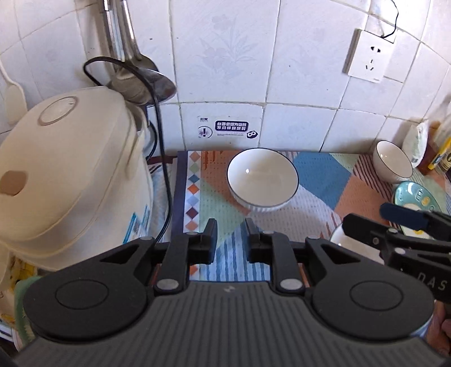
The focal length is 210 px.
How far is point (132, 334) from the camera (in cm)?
3.7
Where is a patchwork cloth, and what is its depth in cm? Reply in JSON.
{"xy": [337, 185], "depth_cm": 40.4}
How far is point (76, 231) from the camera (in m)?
0.147
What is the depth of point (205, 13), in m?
0.230
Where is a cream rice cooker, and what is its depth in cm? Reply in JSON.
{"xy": [75, 181], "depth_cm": 14.6}
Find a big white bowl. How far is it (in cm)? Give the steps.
Pixel: (262, 179)
Endpoints: (228, 185), (297, 173)
Apparent span = sqrt((297 - 228)^2 + (185 - 173)^2) = 70 px
Actual span ≈ 12.0 cm
Depth = focal length * actual span / apparent span = 210 * 12.0 / 70 = 36.0 cm
